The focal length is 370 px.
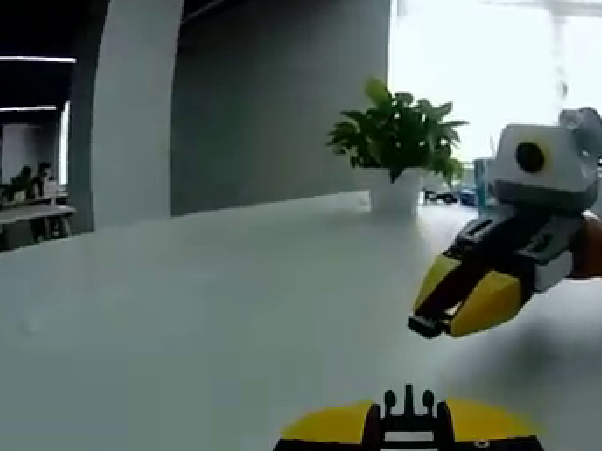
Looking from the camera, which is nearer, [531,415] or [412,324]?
[531,415]

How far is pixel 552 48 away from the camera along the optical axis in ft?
5.607

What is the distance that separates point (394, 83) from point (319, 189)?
0.952m

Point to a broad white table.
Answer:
(84, 369)

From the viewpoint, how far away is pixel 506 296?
0.187 meters

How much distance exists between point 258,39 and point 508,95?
2154 mm

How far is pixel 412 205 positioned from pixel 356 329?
2.299 feet

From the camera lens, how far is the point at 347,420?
0.087m

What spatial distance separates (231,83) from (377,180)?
270.7 cm

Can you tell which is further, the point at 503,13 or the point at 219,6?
the point at 219,6

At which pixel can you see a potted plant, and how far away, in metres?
(394, 142), 0.874 metres

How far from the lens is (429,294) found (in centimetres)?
21.1

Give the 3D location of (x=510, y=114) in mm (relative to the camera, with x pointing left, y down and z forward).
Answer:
(-1246, -702, 1934)

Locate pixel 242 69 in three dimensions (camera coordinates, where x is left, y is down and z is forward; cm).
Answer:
(58.9, -138.5, 312.1)

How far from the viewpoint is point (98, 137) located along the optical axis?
7.818 feet

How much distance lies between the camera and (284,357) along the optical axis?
0.848ft

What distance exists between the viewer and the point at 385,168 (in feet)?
2.990

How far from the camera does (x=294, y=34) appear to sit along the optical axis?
2757 mm

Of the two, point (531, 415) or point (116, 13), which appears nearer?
point (531, 415)
